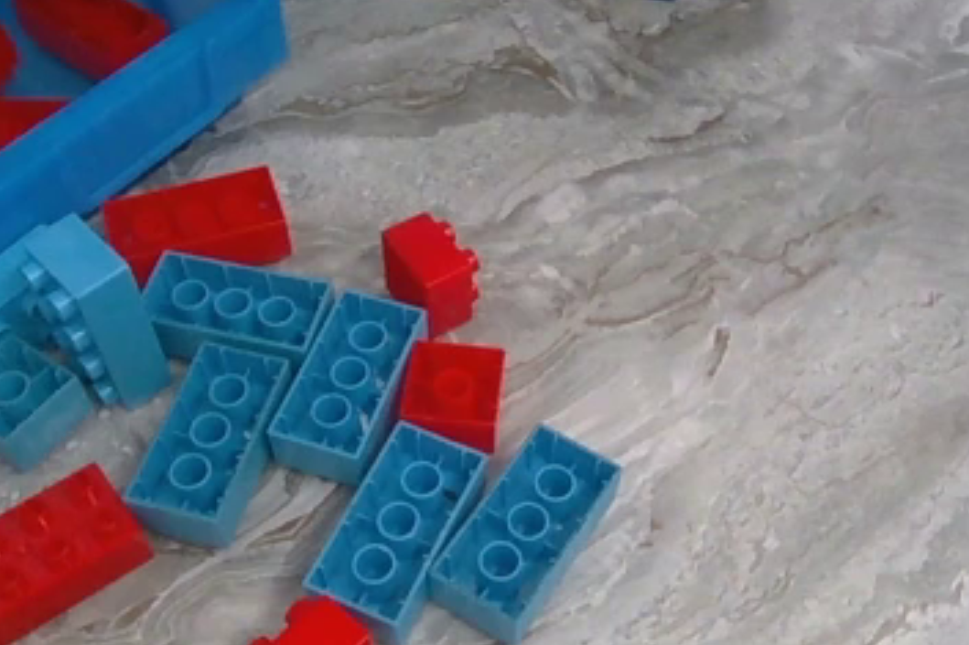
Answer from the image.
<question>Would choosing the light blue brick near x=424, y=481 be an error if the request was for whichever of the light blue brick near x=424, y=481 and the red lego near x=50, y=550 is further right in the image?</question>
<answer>No</answer>
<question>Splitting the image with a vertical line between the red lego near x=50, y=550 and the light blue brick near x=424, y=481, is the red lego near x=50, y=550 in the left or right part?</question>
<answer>Left</answer>
